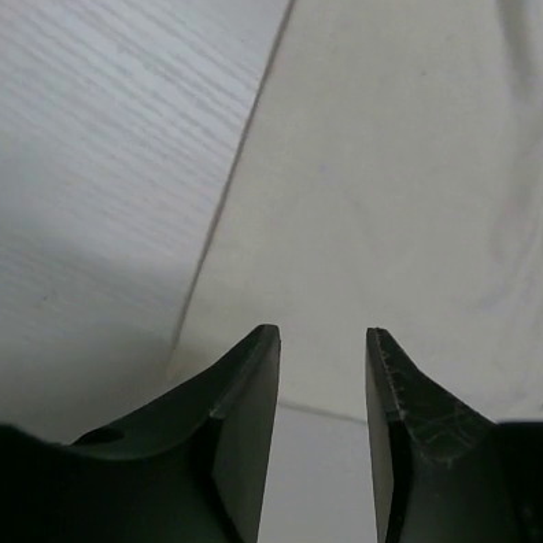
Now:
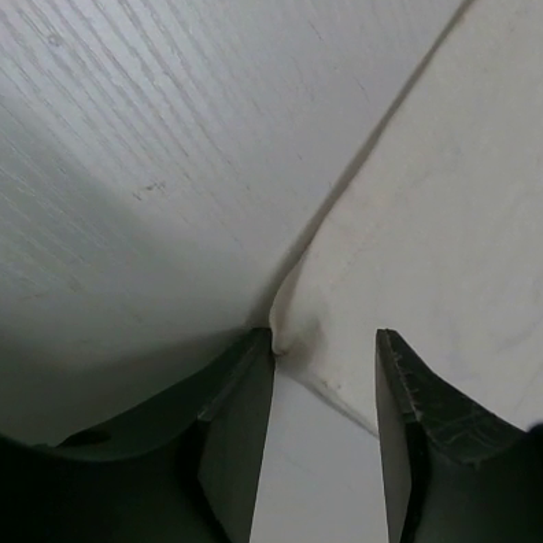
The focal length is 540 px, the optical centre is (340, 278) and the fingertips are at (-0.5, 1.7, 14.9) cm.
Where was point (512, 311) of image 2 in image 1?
[467, 277]
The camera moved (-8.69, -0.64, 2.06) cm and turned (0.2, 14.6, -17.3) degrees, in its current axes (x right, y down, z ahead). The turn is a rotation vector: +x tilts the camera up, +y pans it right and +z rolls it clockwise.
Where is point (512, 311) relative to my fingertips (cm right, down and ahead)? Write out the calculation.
Match in image 1: (467, 277)
Lens distortion: small
Corrected for the turn = (467, 277) rotated by (-0.2, -14.6, 17.3) degrees = (324, 295)
Shift in x = 324 - 512 = -188 px
Pixels from centre = 324 - 340 = -16 px
Depth = (focal length × move right - pixels from centre × move ahead) / shift = (540 × (-8.69) - (-16) × 2.06) / (-188) = (-4692.6 - (-32.96)) / (-188) = -4659.64 / (-188) = 24.8 cm
Right of the camera = (x - centre x) × depth / focal length = (512 - 340) × 24.8 / 540 = 7.9 cm
Down from the camera = (y - centre y) × depth / focal length = (311 - 278) × 24.8 / 540 = 1.5 cm
From the fingertips = (right, down, depth) - fingertips = (7.9, 1.5, 24.8) - (-0.5, 1.7, 14.9) = (8.4, -0.2, 9.9) cm
Between the fingers? no
